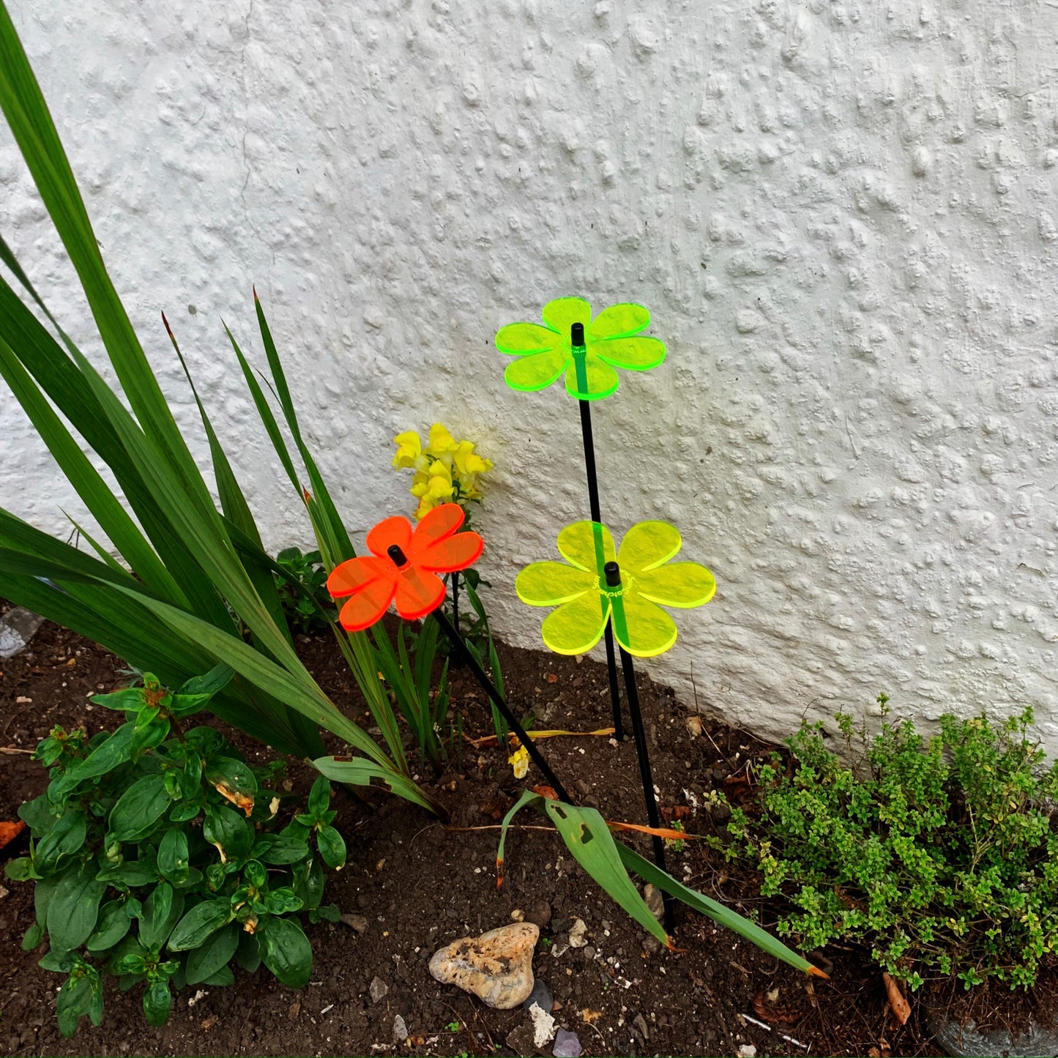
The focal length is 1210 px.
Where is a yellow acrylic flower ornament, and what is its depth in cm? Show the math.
Position in the image: (613, 587)
Opposite edges: (518, 596), (711, 579)
Span in the image = √((711 − 518)² + (596 − 579)²) = 194 px
Physical span ≈ 10.3 cm
Distance from the camera = focal length × physical span ÷ span in the image = 1210 × 10.3 ÷ 194 = 64.2 cm
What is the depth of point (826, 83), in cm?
65.3
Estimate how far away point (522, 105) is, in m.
0.734
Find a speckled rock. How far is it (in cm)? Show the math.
Position in the image: (491, 965)
Opposite edges: (430, 971), (531, 960)
Span in the image = √((531 − 430)² + (971 − 960)²) = 102 px
Physical span ≈ 6.4 cm
Distance from the camera = focal length × physical span ÷ span in the image = 1210 × 6.4 ÷ 102 = 75.9 cm
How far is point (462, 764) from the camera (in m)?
0.887
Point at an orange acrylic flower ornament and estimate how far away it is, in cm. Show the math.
Position in the image: (403, 567)
Opposite edges: (339, 613), (468, 530)
Span in the image = √((468 − 339)² + (613 − 530)²) = 153 px
Physical span ≈ 7.9 cm
Distance from the camera = focal length × physical span ÷ span in the image = 1210 × 7.9 ÷ 153 = 62.5 cm
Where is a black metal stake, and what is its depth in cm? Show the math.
Position in the image: (598, 518)
Opposite edges: (575, 323), (620, 739)
Span in the image = √((620 − 575)² + (739 − 323)²) = 418 px
Physical span ≈ 22.7 cm
Distance from the camera = focal length × physical span ÷ span in the image = 1210 × 22.7 ÷ 418 = 65.7 cm
